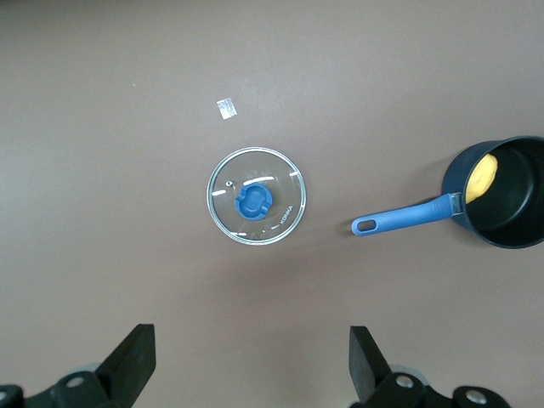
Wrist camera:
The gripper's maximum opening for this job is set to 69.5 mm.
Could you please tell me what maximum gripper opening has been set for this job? The maximum gripper opening is set to 69.5 mm.
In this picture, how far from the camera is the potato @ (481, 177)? I'd estimate 20.7 inches.
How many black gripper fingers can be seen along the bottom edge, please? Two gripper fingers.
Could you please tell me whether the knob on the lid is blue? Yes, it is blue.
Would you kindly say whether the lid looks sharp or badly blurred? It looks reasonably sharp.
